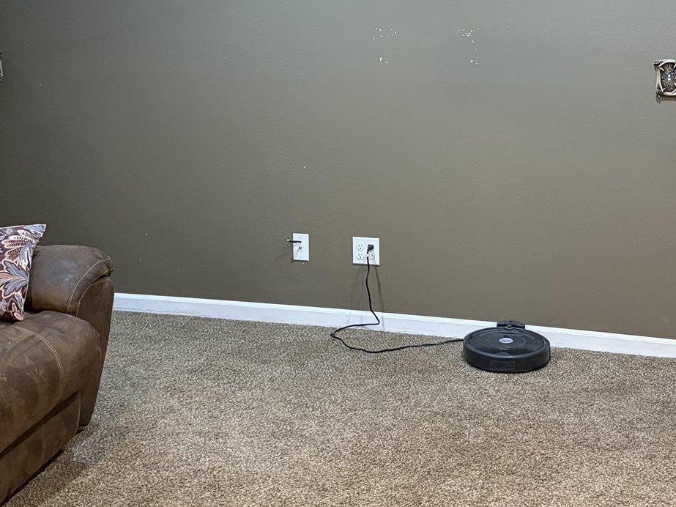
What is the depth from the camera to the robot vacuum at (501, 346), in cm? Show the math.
Opposite edges: (462, 346), (550, 346)
True span parallel to the image plane ≈ 33.7 cm
Span in the image = 550 - 462 = 88 px
Focal length ≈ 1270 px
Depth = focal length · true span / span in the image = 1270 · 33.7 / 88 = 486.4 cm
